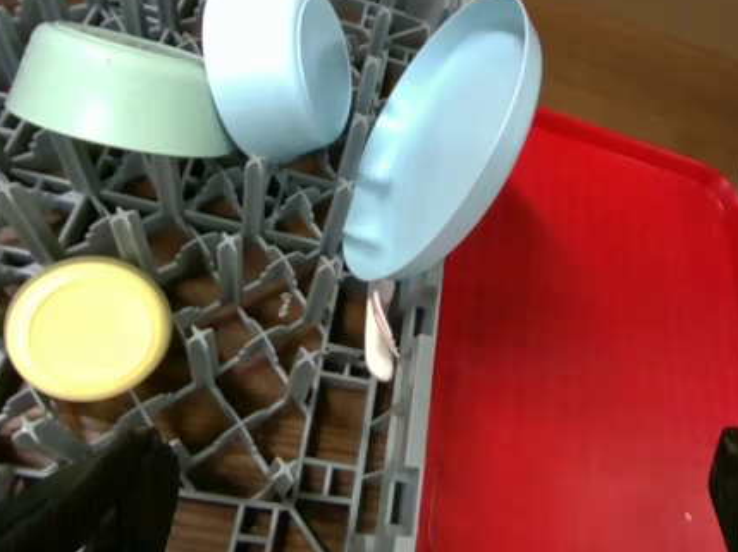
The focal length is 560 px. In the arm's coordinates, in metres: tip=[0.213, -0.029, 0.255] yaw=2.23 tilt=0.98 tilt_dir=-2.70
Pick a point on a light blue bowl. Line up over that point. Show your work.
Light blue bowl: pixel (449, 134)
Going straight down, the gripper lands at: (302, 521)
Gap right in the picture ≈ 0.059 m
Gap up in the picture ≈ 0.224 m
Picture right, in the arm's axes = (cos(yaw), sin(yaw)) = (cos(2.23), sin(2.23)) = (-0.612, 0.790)
Picture up, in the arm's axes = (-sin(yaw), cos(yaw)) = (-0.790, -0.612)
Move = gap right · picture right + gap up · picture up = 0.059 · (-0.612, 0.790) + 0.224 · (-0.790, -0.612) = (-0.213, -0.090) m
New position = tip + move = (0.213, -0.029) + (-0.213, -0.090) = (0.000, -0.119) m
Length of the move = √((-0.213)² + (-0.090)²) = 0.231 m
Lined up to begin with (within 0.02 m)? 0.231 ≥ 0.02, so no
